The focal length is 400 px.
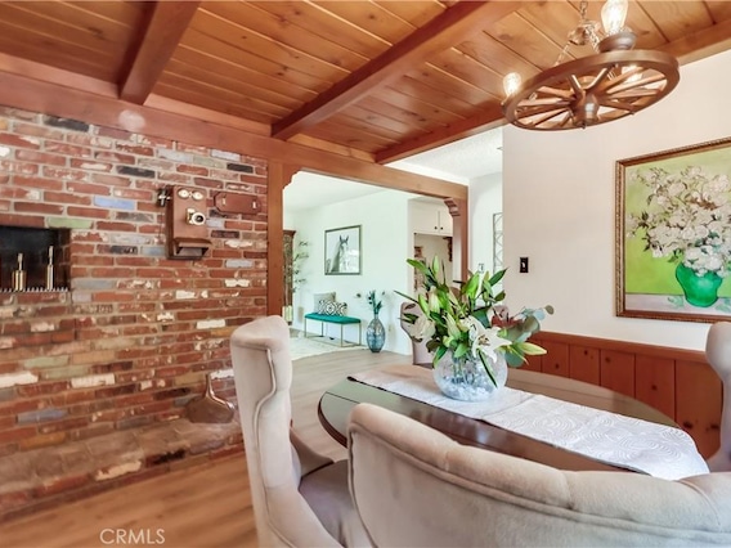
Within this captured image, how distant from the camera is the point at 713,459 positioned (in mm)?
1321

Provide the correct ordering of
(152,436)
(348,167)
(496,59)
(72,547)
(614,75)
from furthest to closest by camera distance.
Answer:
(348,167), (152,436), (496,59), (72,547), (614,75)

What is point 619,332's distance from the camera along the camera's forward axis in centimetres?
223

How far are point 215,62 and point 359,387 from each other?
5.74 ft

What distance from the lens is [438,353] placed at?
132 centimetres

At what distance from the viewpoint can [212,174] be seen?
269 cm

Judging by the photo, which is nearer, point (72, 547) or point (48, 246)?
point (72, 547)

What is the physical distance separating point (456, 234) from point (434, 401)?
3603 mm

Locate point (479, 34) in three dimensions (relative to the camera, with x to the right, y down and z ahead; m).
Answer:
(0.51, -1.07, 1.76)

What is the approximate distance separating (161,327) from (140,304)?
0.19 meters

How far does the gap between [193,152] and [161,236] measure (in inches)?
23.1

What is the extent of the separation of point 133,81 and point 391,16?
1365 millimetres

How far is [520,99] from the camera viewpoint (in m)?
1.30

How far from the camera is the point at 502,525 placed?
15.7 inches

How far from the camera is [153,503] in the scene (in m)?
1.97

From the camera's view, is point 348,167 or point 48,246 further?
point 348,167

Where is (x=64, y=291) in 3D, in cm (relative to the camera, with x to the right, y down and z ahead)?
(-163, 9, 219)

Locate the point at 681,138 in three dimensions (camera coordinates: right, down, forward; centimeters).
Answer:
(162, -70, 202)

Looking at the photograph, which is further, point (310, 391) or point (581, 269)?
point (310, 391)

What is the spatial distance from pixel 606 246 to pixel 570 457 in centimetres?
170

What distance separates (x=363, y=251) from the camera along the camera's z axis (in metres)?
6.37

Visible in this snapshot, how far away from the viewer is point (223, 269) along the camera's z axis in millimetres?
2726

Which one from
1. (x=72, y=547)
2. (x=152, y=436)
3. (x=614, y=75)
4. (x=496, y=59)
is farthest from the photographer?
(x=152, y=436)
